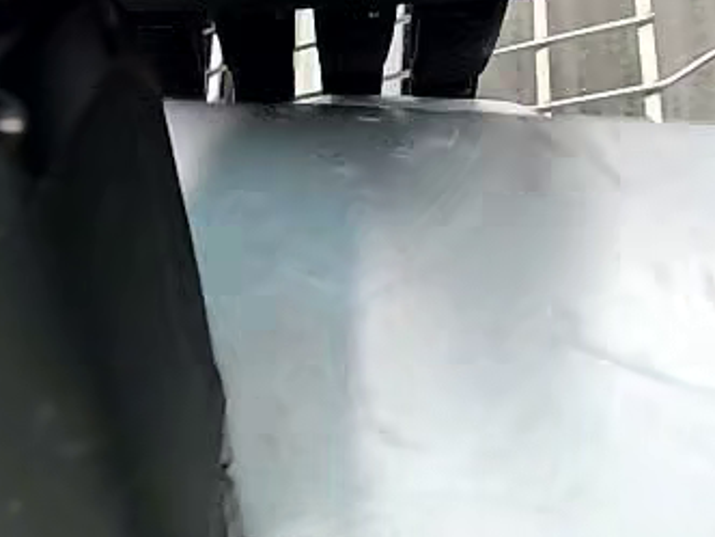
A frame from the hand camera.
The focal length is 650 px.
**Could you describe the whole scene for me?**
A smooth, pale silvery surface fills most of the view, with soft reflections and a few faint creases or marks. Dark, blurry shapes cover the left side and several black finger-like pieces come down at the top. Behind them, light-coloured wires cross in front of a greyish background.

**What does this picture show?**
It shows a close-up of a shiny, pale grey surface beside dark shapes, with a light wire grid behind it at the top.

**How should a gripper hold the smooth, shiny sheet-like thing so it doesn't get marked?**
Gently, with light, even pressure.

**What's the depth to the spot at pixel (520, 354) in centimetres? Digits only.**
7.9

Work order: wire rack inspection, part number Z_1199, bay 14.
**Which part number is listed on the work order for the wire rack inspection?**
The part number listed is Z_1199.

